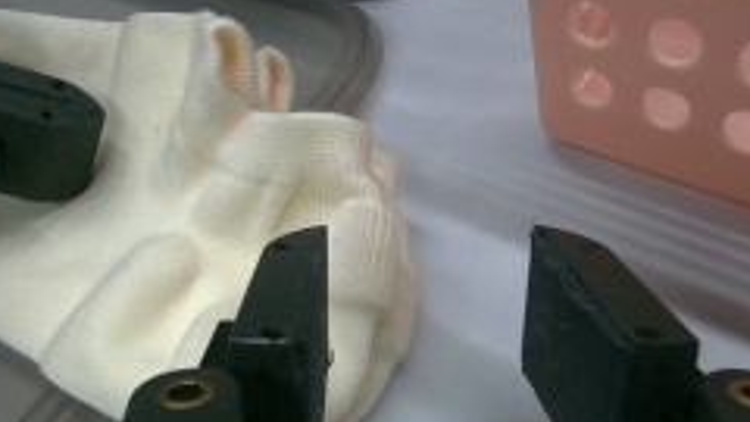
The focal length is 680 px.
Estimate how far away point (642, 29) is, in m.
0.12
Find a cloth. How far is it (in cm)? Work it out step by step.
Position in the image: (101, 276)
Endpoints: (48, 371), (253, 50)
Apparent size = √((253 − 48)² + (371 − 50)²) = 381 px
Physical size ≈ 6.9 cm
Distance = focal length × physical size ÷ apparent size = 680 × 6.9 ÷ 381 = 12.3 cm
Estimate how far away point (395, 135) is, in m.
0.17
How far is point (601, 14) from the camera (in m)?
0.12
